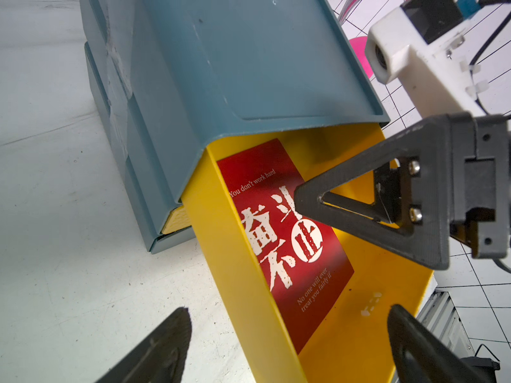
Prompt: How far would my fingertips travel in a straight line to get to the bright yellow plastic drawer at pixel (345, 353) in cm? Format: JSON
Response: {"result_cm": 7.4}

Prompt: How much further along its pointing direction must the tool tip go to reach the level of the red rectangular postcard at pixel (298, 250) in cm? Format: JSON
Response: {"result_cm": 7.5}

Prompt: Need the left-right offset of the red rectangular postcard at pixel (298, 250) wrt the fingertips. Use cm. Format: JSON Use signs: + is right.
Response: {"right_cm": 1.2}

